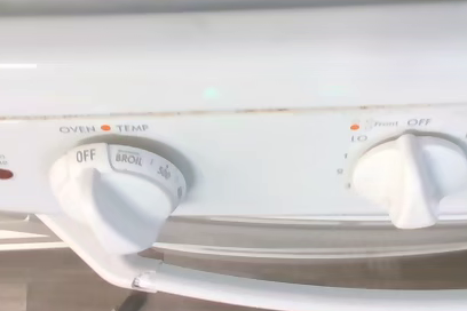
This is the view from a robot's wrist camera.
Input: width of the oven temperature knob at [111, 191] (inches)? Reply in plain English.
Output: Best guess: 2.1 inches.
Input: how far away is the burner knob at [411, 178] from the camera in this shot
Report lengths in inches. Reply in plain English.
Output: It's about 11.2 inches away.
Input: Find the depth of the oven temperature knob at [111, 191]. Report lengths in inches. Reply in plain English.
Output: Depth: 11.6 inches.
